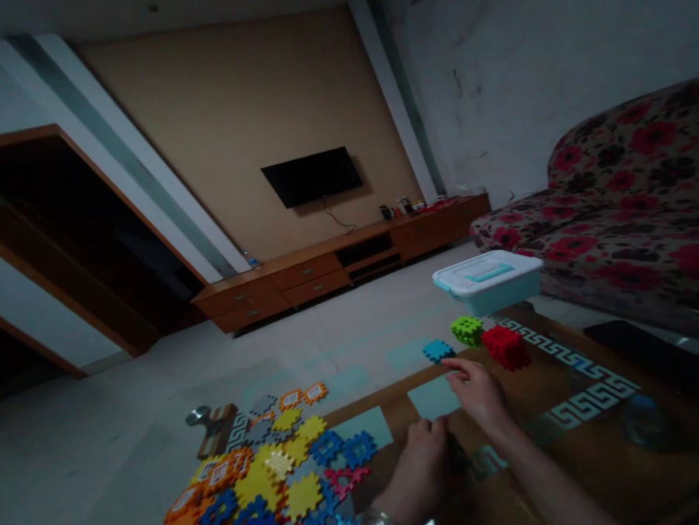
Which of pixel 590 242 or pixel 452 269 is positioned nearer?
pixel 452 269

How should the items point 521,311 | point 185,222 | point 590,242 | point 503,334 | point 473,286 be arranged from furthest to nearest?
point 185,222 → point 590,242 → point 521,311 → point 473,286 → point 503,334

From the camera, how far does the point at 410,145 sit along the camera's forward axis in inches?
85.90

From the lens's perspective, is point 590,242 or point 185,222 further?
point 185,222

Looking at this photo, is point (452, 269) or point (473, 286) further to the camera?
point (452, 269)

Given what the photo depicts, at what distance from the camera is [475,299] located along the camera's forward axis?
57.2 cm

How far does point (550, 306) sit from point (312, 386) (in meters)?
1.12

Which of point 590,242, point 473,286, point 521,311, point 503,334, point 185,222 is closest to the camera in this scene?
point 503,334

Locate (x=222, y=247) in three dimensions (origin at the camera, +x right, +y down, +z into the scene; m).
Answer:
(-1.038, -0.167, 2.126)

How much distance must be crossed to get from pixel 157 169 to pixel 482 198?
2.58 meters

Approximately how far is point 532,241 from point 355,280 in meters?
1.37

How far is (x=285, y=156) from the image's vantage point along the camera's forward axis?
1925 millimetres

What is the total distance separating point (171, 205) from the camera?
1.90 metres

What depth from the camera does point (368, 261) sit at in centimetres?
202.6

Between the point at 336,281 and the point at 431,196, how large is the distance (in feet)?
5.04

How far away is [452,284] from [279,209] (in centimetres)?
181.6

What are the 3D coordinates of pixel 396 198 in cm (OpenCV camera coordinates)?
(46.1, -83.1, 232.3)

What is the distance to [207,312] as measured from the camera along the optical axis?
1.88 m

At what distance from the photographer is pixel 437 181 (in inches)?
95.55

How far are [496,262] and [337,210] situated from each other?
69.88 inches

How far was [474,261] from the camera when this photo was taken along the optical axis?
0.71 m

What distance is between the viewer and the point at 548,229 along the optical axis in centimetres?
102.6

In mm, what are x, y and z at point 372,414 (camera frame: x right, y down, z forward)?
(45, 387, 475)
